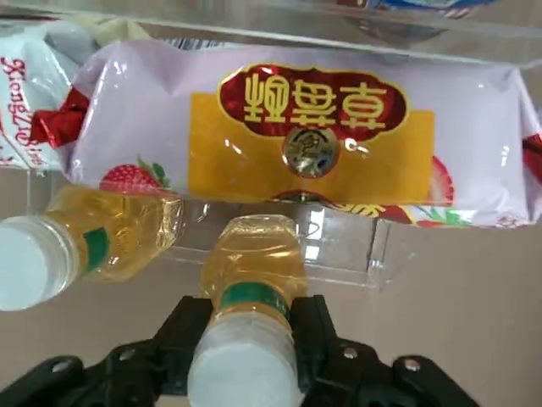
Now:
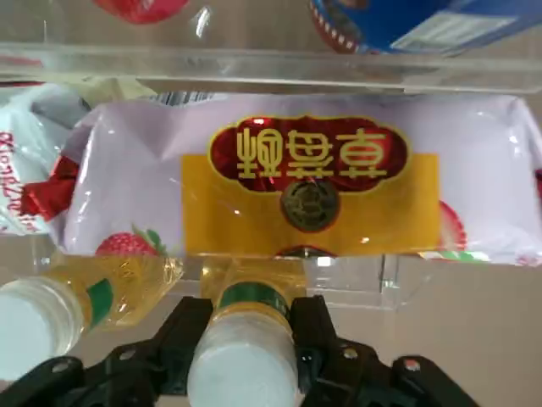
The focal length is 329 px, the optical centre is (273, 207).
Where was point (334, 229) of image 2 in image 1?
[331, 176]
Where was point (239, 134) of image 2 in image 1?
[248, 78]
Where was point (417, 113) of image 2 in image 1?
[418, 73]
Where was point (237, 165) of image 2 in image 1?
[244, 108]
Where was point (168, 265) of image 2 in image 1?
[163, 228]
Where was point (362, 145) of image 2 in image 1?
[363, 98]
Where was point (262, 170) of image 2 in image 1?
[268, 114]
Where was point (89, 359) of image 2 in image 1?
[76, 318]
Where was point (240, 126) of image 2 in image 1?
[250, 71]
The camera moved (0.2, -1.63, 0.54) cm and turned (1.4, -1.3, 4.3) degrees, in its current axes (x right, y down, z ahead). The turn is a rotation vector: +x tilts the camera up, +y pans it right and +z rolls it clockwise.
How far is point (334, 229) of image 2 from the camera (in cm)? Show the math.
Match in image 1: (331, 176)
Lens distortion: small
Corrected for the turn = (331, 176) rotated by (-1.4, 1.3, -4.3) degrees = (336, 179)
Disparity in y = 179 - 229 = -50 px
Pixels from centre = 179 - 207 = -28 px
Depth = (focal length · move down - pixels from centre · move ahead) / disparity = (329 · (-1.63) - (-28) · 0.54) / (-50) = (-536.27 - (-15.12)) / (-50) = -521.15 / (-50) = 10.4 cm
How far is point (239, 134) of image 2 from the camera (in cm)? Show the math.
Match in image 1: (248, 78)
Lens distortion: small
Corrected for the turn = (248, 78) rotated by (-1.4, 1.3, -4.3) degrees = (246, 89)
Disparity in y = 89 - 134 = -45 px
Pixels from centre = 89 - 207 = -118 px
Depth = (focal length · move down - pixels from centre · move ahead) / disparity = (329 · (-1.63) - (-118) · 0.54) / (-45) = (-536.27 - (-63.72)) / (-45) = -472.55 / (-45) = 10.5 cm
